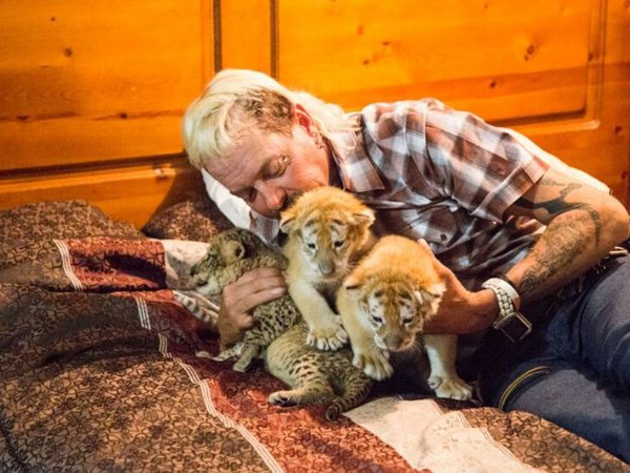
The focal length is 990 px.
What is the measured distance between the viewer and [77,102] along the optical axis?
294 cm

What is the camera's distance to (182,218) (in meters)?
2.92

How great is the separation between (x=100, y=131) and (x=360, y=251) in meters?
1.17

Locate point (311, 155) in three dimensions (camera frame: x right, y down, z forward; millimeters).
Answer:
(-8, -183, 2231)

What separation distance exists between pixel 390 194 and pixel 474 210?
199 mm

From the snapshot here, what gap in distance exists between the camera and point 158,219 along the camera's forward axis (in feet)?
9.80

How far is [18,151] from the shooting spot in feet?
9.52

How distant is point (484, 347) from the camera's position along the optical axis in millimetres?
2233

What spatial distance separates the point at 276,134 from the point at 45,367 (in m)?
0.71

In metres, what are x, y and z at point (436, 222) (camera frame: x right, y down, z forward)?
(0.28, -0.03, 2.25)

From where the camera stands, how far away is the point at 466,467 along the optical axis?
173 centimetres

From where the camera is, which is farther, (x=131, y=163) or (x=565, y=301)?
(x=131, y=163)

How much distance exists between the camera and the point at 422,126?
2.19m

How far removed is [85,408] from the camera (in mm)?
1992

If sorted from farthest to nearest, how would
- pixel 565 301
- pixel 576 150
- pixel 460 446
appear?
pixel 576 150
pixel 565 301
pixel 460 446

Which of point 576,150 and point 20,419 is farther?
point 576,150

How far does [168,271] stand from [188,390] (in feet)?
1.98

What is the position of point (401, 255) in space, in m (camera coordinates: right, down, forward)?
(0.17, 0.04, 1.99)

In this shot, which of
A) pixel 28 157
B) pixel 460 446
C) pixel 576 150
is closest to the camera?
pixel 460 446

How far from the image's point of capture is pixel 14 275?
240cm

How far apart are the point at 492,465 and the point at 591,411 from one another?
0.27 metres

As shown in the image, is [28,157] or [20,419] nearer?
[20,419]

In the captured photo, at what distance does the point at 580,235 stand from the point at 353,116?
62 cm
